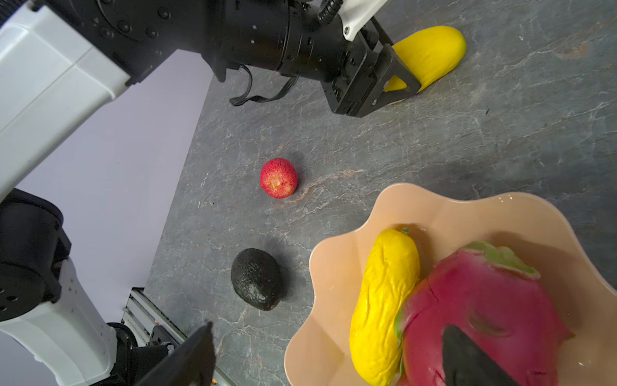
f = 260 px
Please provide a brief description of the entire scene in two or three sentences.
A robotic arm with a black gripper holds a yellow object above a grey, veined surface. A scalloped bowl containing a dragon fruit and an elongated yellow item stands nearby, while a small round red fruit and a dark avocado-like item lie outside it. Parts of further robotic equipment are visible along the left and lower edges.
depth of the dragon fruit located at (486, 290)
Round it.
Roughly 0.14m
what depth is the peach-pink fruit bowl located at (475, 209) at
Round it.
Roughly 0.19m
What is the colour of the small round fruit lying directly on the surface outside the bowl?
Red
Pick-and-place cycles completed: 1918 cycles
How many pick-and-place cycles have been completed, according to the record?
1918 cycles
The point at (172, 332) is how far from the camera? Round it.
Roughly 0.54m
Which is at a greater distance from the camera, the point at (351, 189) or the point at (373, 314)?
The point at (351, 189)
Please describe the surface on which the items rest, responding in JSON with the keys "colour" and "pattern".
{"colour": "grey", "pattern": "stone-like veining"}
